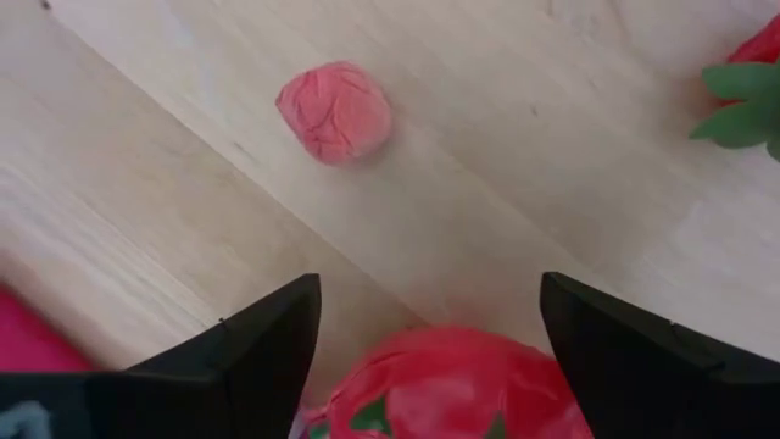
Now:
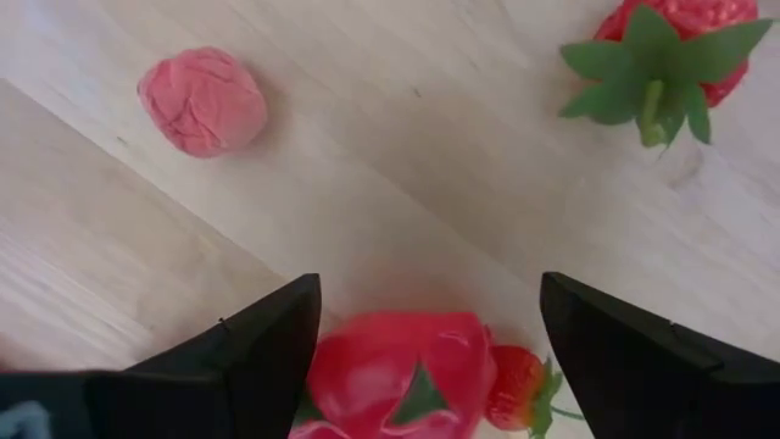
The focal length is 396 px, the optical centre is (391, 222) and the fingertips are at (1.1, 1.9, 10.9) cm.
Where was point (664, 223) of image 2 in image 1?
out of view
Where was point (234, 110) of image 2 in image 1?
[369, 120]
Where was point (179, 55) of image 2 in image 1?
[322, 67]
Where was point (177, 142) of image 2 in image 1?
[313, 148]
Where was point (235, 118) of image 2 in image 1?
[369, 128]
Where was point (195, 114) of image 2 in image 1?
[336, 122]
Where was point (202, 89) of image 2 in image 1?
[345, 99]
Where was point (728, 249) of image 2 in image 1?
out of view
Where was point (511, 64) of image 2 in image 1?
[632, 85]
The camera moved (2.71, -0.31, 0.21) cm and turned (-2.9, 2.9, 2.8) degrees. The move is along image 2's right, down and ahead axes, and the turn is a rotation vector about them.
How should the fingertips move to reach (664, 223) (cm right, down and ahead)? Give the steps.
Same point in image 1: out of view, so can't triangulate
Estimated depth ≈ 11.6 cm
Right of the camera = (x − centre x) × depth ÷ focal length = (664 − 391) × 11.6 ÷ 396 = 8.0 cm
Down from the camera = (y − centre y) × depth ÷ focal length = (223 − 222) × 11.6 ÷ 396 = 0.0 cm
From the fingertips = (right, down, depth) − fingertips = (8.0, 0.0, 11.6) − (1.1, 1.9, 10.9) = (6.9, -1.9, 0.7) cm
Is that point where the fingertips would close? no
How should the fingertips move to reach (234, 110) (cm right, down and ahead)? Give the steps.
Same point in image 1: (369, 120)
Lens distortion: small
With the camera's turn undone = (369, 120) rotated by (2.9, -2.9, -2.8) degrees = (343, 100)
Disparity in x = 343 − 234 = 109 px
Pixels from centre = 343 − 391 = -48 px
Depth = (focal length × move right − pixels from centre × move ahead) ÷ disparity = (396 × 2.71 − (-48) × 0.21) ÷ 109 = (1073.16 − (-10.08)) ÷ 109 = 1083.24 ÷ 109 = 9.9 cm
Right of the camera = (x − centre x) × depth ÷ focal length = (234 − 391) × 9.9 ÷ 396 = -3.9 cm
Down from the camera = (y − centre y) × depth ÷ focal length = (110 − 222) × 9.9 ÷ 396 = -2.8 cm
From the fingertips = (right, down, depth) − fingertips = (-3.9, -2.8, 9.9) − (1.1, 1.9, 10.9) = (-5.0, -4.7, -1.0) cm
Is that point where the fingertips would close? no
